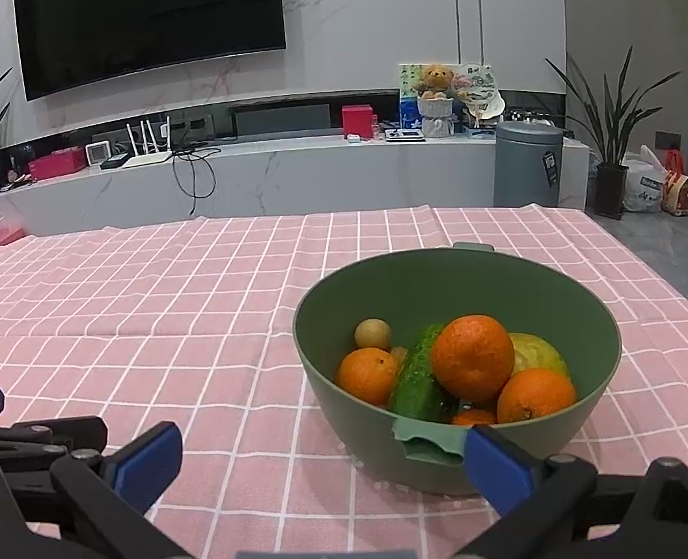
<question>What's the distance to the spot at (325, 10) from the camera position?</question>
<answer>6.1 feet</answer>
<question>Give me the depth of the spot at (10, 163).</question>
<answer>6.9 feet</answer>
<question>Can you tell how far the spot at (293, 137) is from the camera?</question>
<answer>6.7 feet</answer>
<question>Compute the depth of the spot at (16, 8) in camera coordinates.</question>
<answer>5.4 feet</answer>
